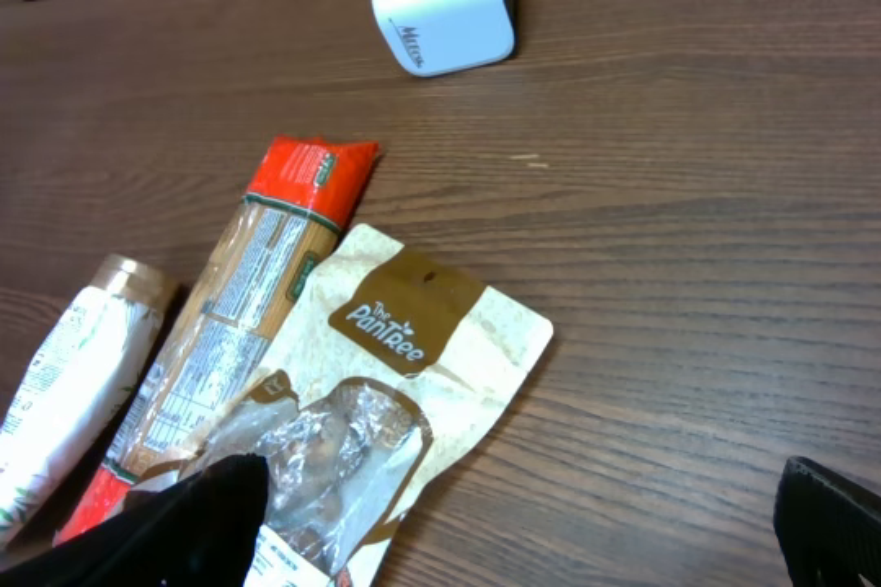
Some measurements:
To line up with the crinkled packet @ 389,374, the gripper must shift left.
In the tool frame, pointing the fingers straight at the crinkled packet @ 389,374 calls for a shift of 7 centimeters to the left and 8 centimeters down.
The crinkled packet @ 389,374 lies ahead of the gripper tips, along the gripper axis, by 16 centimeters.
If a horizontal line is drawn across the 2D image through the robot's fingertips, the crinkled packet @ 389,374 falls above it.
